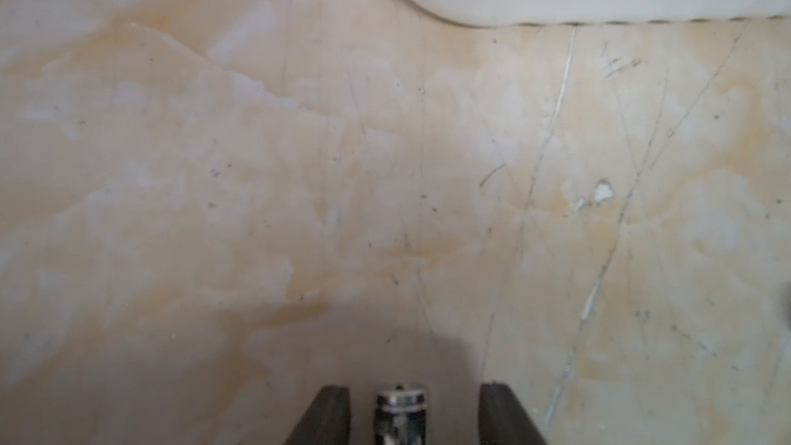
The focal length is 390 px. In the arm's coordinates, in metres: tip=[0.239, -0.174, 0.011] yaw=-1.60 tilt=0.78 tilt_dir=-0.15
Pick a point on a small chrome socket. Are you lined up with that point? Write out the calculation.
Small chrome socket: at (403, 443)
Going straight down, the gripper lands at: (412, 406)
Error right in the image ~ -0.003 m
Error up in the image ~ -0.007 m
Image right, in the arm's axes = (cos(yaw), sin(yaw)) = (cos(-1.60), sin(-1.60)) = (-0.029, -1.000)
Image up, in the arm's axes = (-sin(yaw), cos(yaw)) = (1.000, -0.029)
Move = error right * image right + error up * image up = -0.003 * (-0.029, -1.000) + (-0.007) * (1.000, -0.029) = (-0.007, 0.003) m
Target = tip + move = (0.239, -0.174) + (-0.007, 0.003) = (0.232, -0.171) m
Distance to move = sqrt((-0.007)**2 + 0.003**2) = 0.008 m
Lined up (within 0.02 m)? 0.008 < 0.02, so yes
